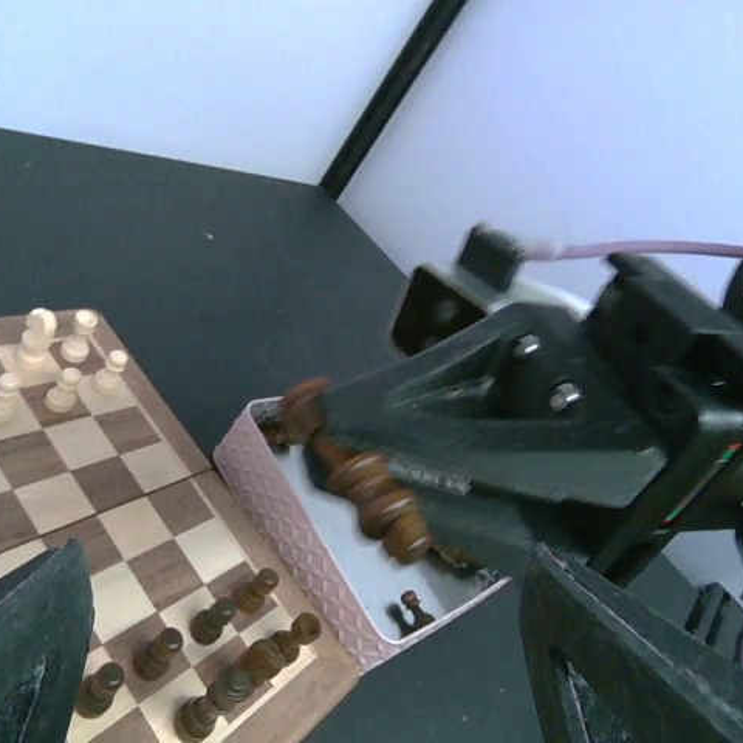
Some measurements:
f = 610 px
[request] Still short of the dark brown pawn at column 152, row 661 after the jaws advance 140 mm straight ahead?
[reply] nope
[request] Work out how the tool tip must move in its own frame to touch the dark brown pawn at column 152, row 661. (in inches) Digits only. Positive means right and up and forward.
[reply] (-2.6, -5.9, 4.2)
